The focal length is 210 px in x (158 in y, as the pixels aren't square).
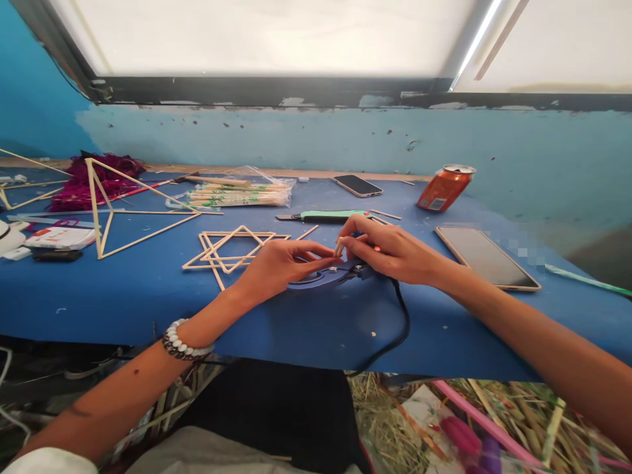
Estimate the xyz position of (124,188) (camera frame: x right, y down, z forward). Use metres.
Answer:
(-0.497, -0.167, 0.484)

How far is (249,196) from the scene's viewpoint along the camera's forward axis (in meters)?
0.457

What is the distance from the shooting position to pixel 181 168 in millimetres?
640

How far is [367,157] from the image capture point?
0.702 meters

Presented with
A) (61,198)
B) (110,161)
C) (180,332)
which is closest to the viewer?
(180,332)

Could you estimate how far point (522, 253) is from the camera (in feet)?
1.263

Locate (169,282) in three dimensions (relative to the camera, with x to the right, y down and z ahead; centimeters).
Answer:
(-20.4, 8.3, 26.8)

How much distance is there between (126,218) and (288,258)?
0.399 m

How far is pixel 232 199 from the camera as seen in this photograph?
1.479 feet

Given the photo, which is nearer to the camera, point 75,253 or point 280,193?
point 75,253

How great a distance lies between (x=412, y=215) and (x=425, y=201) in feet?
0.168

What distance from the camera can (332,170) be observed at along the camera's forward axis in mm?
736

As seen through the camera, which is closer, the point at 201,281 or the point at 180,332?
the point at 180,332

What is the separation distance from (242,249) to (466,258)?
363mm

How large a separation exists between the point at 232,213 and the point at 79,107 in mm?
714

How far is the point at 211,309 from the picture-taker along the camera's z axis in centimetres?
21.6

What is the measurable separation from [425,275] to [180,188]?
601mm

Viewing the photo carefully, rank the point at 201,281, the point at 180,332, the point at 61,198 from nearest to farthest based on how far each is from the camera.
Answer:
1. the point at 180,332
2. the point at 201,281
3. the point at 61,198

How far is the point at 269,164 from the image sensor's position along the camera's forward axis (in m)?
0.713

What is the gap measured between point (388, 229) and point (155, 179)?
661 mm

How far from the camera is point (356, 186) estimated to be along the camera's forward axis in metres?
0.572

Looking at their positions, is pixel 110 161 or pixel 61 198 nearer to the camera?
pixel 61 198

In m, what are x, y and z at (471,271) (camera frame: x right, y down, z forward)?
(0.163, 0.049, 0.244)
